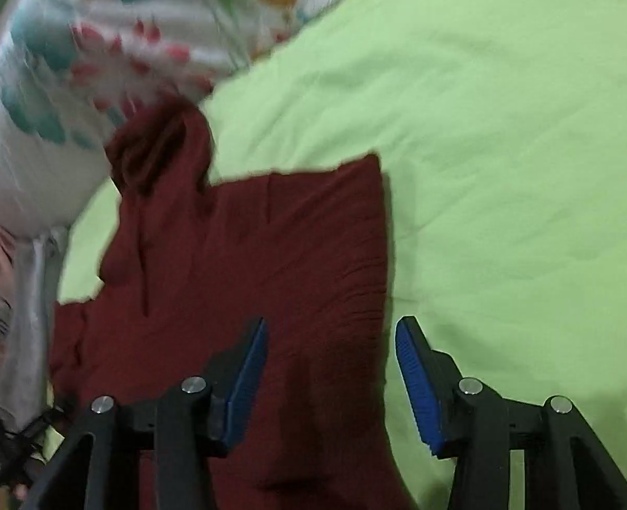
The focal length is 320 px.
Determine whether the point at column 564, row 49 is positioned at a distance of less than 3 inches from the camera.
A: Yes B: No

B

What is the range offset of the point at column 359, row 352 behind the point at column 588, row 359?
A: 4.1 inches B: 1.3 inches C: 7.3 inches D: 2.3 inches

D

Looking at this photo, what's the depth of the point at column 551, row 379?
A: 3.4 inches B: 5.2 inches C: 2.3 inches

A

Give me the range from the camera to the point at column 249, row 181.
A: 9.7 inches B: 5.6 inches C: 16.9 inches D: 3.2 inches

A

how far away is the point at column 406, row 299 from the camera in this shot
A: 12.3 inches B: 5.6 inches C: 2.6 inches D: 26.9 inches

B

i need the depth for the point at column 250, row 145
A: 10.8 inches B: 3.9 inches C: 6.5 inches

A

